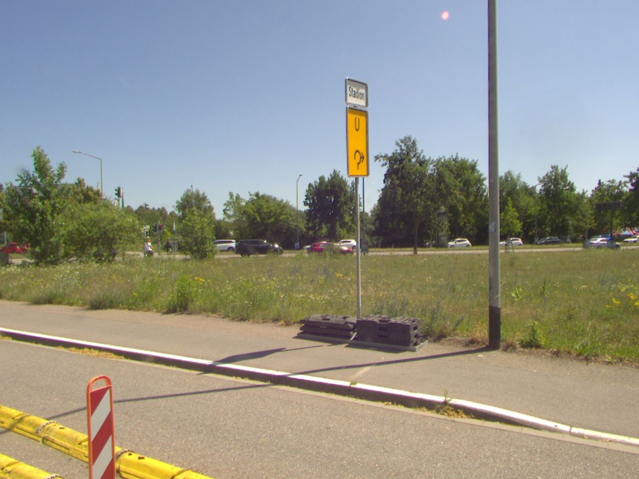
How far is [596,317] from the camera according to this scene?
7.82 meters

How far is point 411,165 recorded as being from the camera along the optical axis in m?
45.5

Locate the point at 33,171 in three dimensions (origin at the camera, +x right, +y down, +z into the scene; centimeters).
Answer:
(-1397, -321, 2450)

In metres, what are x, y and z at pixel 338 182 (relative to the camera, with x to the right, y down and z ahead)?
(2.69, -7.66, 68.93)

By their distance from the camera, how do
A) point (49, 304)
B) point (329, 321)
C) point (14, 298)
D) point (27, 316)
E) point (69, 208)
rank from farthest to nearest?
point (69, 208), point (14, 298), point (49, 304), point (27, 316), point (329, 321)

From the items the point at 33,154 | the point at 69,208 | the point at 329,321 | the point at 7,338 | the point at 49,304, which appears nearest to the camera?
the point at 329,321

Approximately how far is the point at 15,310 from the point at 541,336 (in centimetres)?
1038

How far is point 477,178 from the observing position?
73.4 metres

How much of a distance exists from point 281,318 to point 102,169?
48645mm

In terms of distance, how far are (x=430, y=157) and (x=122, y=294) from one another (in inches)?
1511

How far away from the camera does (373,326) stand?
22.0 feet

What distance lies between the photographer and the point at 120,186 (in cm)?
4406

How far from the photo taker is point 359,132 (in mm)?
7025

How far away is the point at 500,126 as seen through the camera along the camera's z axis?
254 inches

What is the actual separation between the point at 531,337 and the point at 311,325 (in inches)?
122

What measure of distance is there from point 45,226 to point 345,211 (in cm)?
4808

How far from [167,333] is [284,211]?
6088 cm

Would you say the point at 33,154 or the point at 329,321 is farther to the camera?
the point at 33,154

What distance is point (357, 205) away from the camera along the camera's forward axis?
7109 centimetres

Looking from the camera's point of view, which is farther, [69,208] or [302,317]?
[69,208]

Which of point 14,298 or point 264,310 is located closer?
point 264,310

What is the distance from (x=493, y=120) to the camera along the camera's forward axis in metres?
6.37

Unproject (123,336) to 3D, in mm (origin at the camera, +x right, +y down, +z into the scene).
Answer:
(-3081, 1456, 7819)
